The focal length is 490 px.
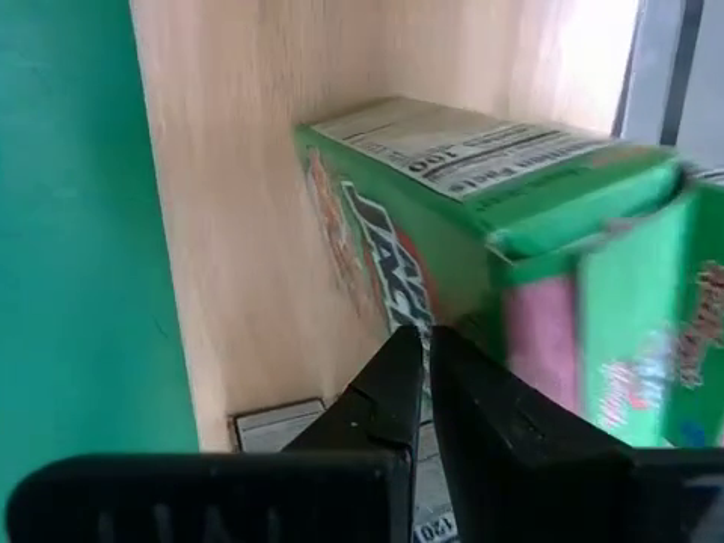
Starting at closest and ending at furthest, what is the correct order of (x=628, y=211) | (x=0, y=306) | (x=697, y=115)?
1. (x=628, y=211)
2. (x=0, y=306)
3. (x=697, y=115)

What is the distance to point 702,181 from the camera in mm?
121

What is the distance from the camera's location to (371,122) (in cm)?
16.2

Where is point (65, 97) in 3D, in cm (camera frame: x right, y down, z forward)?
(-10.8, -6.4, 18.5)

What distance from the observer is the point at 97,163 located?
0.196m

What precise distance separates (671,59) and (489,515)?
5.273ft

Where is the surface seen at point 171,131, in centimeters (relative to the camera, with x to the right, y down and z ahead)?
(-6.1, -4.5, 16.1)

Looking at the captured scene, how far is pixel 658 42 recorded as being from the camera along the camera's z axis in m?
1.262

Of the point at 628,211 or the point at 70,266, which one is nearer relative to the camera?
the point at 628,211

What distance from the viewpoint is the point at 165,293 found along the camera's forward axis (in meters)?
0.225

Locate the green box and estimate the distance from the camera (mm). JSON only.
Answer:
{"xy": [406, 227], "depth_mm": 117}

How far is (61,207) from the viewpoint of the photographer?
198 mm

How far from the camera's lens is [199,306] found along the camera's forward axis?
7.39 inches

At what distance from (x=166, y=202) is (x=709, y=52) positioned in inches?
65.96

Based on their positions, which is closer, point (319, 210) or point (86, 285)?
point (319, 210)

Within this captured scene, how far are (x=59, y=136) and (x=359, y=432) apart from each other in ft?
0.601

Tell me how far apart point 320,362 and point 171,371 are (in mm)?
79

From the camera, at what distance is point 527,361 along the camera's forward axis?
0.094m
